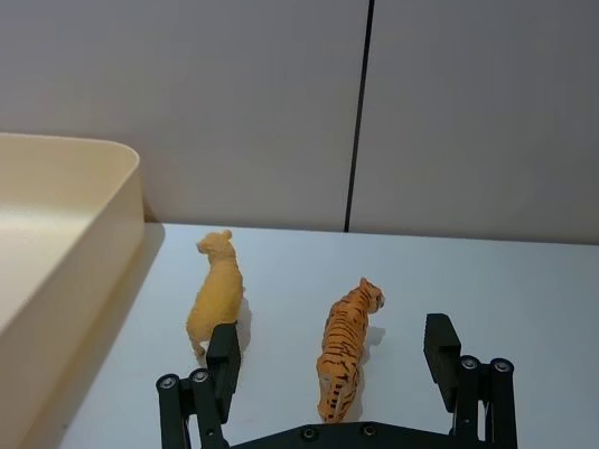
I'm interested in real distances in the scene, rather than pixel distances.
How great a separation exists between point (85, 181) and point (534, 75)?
15.67 inches

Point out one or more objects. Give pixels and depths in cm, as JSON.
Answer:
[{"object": "bench", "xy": [546, 307], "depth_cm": 35.7}, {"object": "plain yellow animal", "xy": [218, 289], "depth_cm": 28.0}, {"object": "striped tiger", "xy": [342, 345], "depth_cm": 24.3}]

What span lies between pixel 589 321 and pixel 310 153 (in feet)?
0.90

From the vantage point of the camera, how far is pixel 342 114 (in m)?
0.38

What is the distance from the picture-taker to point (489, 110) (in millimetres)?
368

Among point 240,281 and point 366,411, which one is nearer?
point 366,411

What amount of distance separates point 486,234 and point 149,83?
1.128 feet

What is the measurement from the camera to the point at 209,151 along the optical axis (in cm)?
40.1

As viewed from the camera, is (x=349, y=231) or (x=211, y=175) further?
(x=349, y=231)

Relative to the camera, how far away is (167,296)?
0.35 meters

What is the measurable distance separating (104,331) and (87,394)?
2.02 inches

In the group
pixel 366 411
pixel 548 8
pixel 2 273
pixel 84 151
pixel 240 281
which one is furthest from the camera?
pixel 84 151

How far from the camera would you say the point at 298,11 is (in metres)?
0.34

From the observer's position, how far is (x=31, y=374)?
0.770 ft

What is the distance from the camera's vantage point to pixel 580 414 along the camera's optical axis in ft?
0.89

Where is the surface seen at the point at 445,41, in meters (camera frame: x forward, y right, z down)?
(0.341, 0.114, -0.142)

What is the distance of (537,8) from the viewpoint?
32.5 cm

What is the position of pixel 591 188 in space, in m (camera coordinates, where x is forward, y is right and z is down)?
(0.405, 0.278, -0.034)
